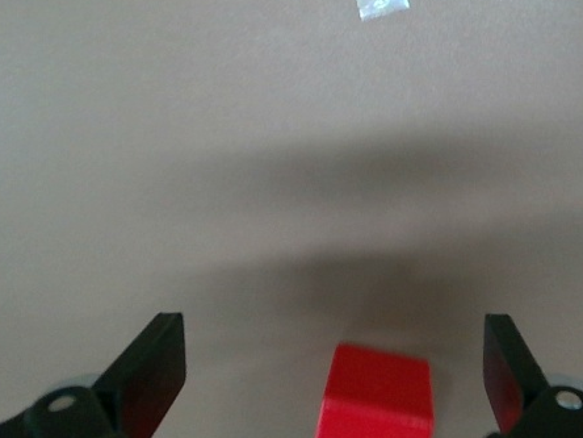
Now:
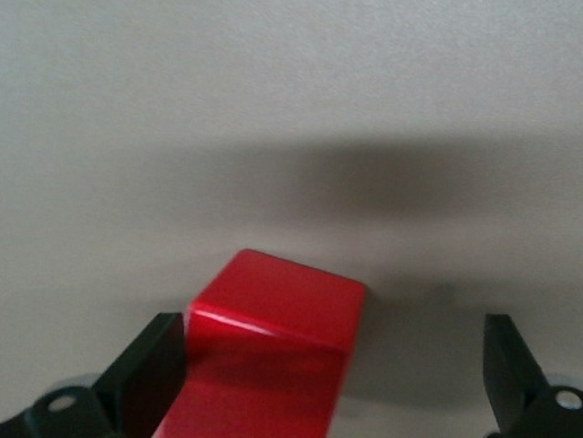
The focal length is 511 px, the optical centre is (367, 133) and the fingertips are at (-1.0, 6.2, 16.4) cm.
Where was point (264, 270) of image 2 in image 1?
[360, 362]
